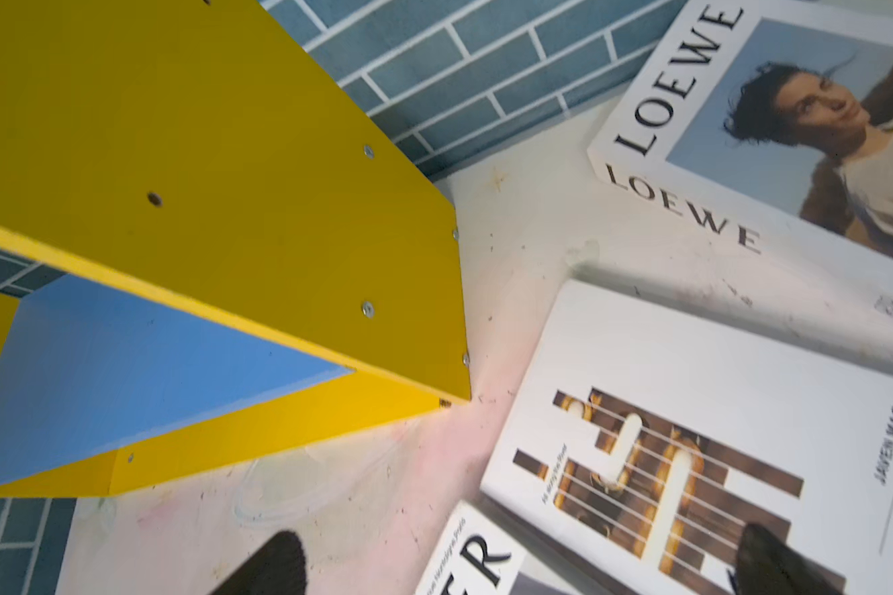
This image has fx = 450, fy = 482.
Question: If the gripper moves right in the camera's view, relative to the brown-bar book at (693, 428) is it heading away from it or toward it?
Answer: toward it

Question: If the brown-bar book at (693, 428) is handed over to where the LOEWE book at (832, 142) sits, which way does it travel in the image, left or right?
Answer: right

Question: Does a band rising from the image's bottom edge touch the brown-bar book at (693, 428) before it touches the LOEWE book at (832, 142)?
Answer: yes

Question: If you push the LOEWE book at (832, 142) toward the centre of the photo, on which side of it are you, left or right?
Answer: right

